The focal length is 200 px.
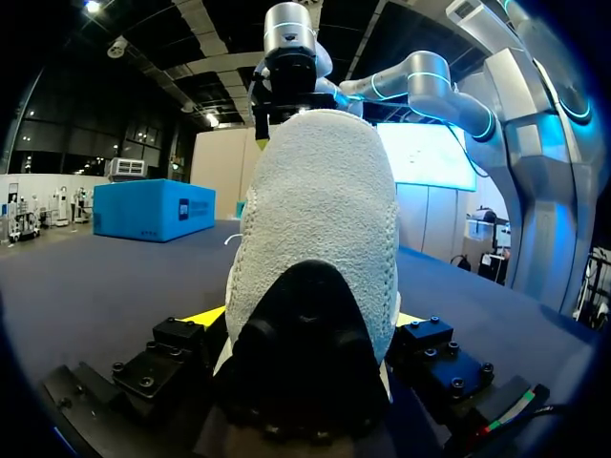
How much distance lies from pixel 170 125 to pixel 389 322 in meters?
6.97

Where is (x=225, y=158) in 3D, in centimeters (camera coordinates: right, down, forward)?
(-104.1, -99.4, 241.3)

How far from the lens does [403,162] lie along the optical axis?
1732 mm

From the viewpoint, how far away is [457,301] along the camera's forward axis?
18.5 cm

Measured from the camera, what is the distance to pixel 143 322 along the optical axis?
109 millimetres

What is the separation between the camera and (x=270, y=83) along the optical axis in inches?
9.23

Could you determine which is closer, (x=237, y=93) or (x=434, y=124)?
(x=434, y=124)

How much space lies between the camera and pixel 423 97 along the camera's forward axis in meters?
0.34

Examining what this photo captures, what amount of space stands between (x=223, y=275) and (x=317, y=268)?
21.6 centimetres

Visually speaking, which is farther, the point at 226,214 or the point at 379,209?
the point at 226,214

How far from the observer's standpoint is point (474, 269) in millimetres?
2012

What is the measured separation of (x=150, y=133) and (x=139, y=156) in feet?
2.45

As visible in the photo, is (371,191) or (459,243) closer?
(371,191)

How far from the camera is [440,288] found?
230 mm

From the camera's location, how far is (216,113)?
16.430 feet

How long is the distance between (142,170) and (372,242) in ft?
11.48

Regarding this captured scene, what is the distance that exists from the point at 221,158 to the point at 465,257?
3486 millimetres

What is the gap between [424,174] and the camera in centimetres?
162.6

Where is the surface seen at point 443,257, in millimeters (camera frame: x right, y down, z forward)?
(1852, 314, 2212)

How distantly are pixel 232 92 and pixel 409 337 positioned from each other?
605.6 cm

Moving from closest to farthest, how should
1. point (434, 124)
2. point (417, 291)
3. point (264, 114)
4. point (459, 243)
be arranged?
point (417, 291) → point (264, 114) → point (434, 124) → point (459, 243)

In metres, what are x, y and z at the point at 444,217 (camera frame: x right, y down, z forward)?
(1.800, -0.212, 2.134)

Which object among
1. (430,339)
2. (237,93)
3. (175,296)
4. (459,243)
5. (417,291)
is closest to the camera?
(430,339)
